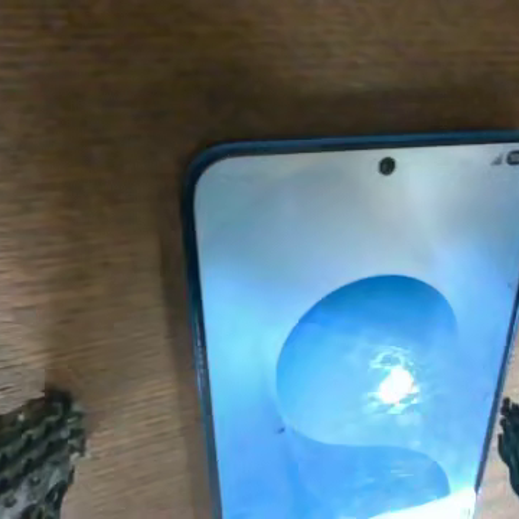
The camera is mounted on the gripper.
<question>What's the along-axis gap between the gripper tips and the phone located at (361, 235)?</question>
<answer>around 13 millimetres</answer>
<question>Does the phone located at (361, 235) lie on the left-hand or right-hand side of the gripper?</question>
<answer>right</answer>
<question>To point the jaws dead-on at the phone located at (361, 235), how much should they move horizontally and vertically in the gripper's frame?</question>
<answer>13 millimetres right and 37 millimetres up</answer>
